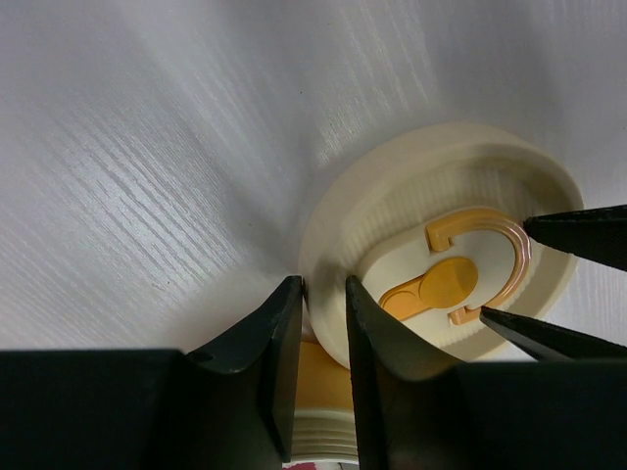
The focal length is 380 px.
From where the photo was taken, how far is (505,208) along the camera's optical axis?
0.459 feet

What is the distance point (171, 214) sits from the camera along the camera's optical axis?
133mm

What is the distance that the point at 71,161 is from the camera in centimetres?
11.7

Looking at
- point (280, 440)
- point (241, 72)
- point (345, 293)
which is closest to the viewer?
point (280, 440)

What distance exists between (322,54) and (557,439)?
11.3 cm

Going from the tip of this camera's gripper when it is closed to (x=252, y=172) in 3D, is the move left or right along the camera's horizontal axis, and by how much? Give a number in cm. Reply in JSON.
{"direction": "left", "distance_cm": 2.4}

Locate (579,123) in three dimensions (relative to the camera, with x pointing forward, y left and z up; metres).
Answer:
(0.145, -0.100, 0.043)

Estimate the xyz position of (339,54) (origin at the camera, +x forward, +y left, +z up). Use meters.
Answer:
(0.116, -0.006, 0.055)

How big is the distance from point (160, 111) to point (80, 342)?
10.2 centimetres

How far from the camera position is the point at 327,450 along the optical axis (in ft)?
0.44

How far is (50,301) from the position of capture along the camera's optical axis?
0.462 feet

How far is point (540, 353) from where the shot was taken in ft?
0.38

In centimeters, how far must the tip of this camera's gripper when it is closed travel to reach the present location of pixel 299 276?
1.1

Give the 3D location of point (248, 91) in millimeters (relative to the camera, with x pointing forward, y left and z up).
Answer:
(117, 21, 44)

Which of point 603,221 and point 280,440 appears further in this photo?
point 603,221

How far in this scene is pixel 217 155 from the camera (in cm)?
12.5

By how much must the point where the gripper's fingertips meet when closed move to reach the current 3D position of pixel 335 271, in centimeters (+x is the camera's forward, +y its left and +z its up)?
(-1.1, -0.5, 0.6)

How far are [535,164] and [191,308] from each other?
0.14 meters

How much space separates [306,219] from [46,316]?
0.346ft

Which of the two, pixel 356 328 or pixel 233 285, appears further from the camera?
pixel 233 285

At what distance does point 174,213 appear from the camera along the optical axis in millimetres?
133

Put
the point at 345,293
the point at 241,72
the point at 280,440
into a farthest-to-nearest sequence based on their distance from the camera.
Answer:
the point at 345,293
the point at 241,72
the point at 280,440

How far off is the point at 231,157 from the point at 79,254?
65mm

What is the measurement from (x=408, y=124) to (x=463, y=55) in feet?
0.09

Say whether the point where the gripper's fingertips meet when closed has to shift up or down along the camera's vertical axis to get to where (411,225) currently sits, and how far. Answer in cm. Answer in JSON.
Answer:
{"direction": "up", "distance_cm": 2.3}

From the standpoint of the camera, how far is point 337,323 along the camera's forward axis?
0.15 meters
